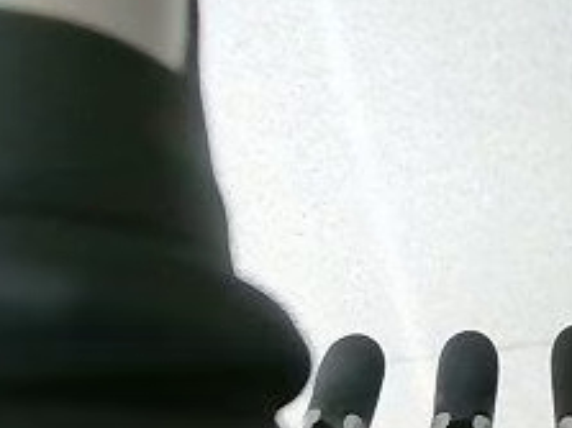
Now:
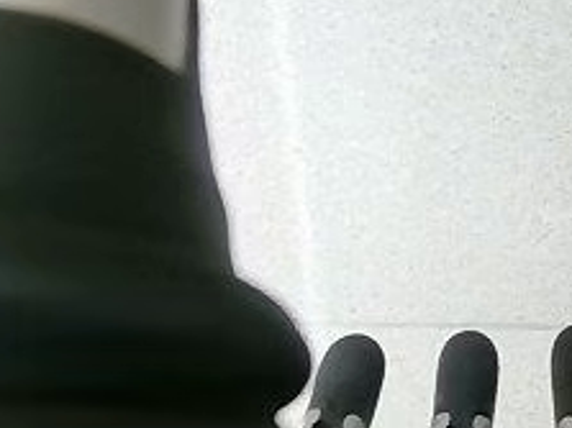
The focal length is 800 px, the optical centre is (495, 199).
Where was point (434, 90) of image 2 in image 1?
[508, 112]
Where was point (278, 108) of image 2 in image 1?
[354, 152]
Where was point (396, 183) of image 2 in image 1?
[482, 208]
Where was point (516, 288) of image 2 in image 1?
out of view
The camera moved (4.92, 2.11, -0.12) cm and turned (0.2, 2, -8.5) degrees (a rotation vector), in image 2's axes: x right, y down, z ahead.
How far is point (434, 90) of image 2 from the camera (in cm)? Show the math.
Match in image 1: (508, 112)
Lens distortion: small
Without the rotation = (508, 112) rotated by (-0.2, -2, 8.5) degrees = (493, 116)
Parallax in x = 493 − 434 = 59 px
Pixels from centre = 493 − 495 = -2 px
Depth = (focal length × move right − pixels from centre × move ahead) / parallax = (800 × 4.92 − (-2) × (-0.12)) / 59 = (3936 − 0.24) / 59 = 3935.76 / 59 = 66.7 cm
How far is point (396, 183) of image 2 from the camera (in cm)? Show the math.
Match in image 1: (482, 208)
Lens distortion: small
Without the rotation = (482, 208) rotated by (-0.2, -2, 8.5) degrees = (453, 207)
Parallax in x = 453 − 396 = 57 px
Pixels from centre = 453 − 495 = -42 px
Depth = (focal length × move right − pixels from centre × move ahead) / parallax = (800 × 4.92 − (-42) × (-0.12)) / 57 = (3936 − 5.04) / 57 = 3930.96 / 57 = 69.0 cm
